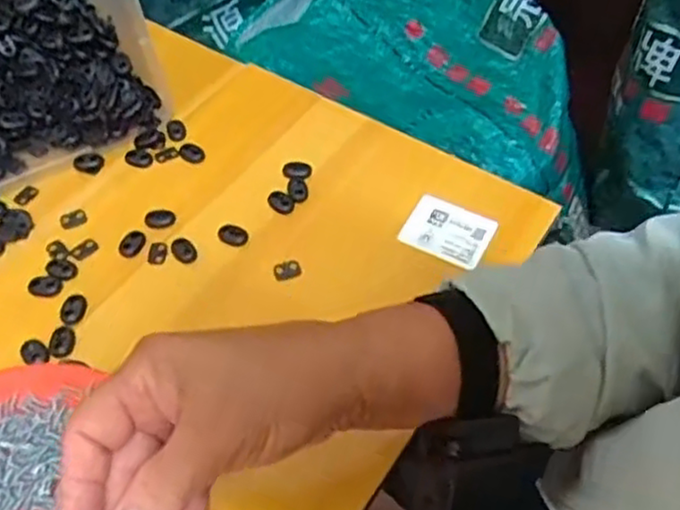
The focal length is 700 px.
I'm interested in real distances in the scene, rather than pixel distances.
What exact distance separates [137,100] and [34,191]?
105 mm

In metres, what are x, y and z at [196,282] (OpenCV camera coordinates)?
(-0.098, 0.019, 0.474)

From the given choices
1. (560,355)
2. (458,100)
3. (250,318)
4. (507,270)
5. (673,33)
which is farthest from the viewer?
(458,100)

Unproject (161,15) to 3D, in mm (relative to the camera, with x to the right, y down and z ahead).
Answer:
(-227, -304, 886)

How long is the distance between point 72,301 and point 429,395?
0.269 m

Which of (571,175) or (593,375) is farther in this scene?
(571,175)

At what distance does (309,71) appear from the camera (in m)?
0.929

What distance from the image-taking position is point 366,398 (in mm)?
291

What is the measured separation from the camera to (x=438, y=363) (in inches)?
11.95

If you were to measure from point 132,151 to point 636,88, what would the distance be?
0.607 m

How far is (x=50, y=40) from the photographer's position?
0.545m

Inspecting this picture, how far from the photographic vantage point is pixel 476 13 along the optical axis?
0.982 meters

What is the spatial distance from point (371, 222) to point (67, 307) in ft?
0.712

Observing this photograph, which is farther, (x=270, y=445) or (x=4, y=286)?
(x=4, y=286)

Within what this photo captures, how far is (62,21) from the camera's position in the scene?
1.779 ft

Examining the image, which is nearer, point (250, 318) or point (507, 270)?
point (507, 270)

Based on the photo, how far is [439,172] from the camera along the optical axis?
0.534 metres

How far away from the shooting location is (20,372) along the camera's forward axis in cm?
41.0

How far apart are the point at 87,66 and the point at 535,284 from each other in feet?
1.305

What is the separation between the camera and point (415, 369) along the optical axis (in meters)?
0.299

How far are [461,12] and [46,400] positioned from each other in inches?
31.52

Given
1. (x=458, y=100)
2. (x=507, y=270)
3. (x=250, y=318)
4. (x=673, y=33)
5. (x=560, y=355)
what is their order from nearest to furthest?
1. (x=560, y=355)
2. (x=507, y=270)
3. (x=250, y=318)
4. (x=673, y=33)
5. (x=458, y=100)

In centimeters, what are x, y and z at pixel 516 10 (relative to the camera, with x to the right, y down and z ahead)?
(24.1, -33.4, 95.2)
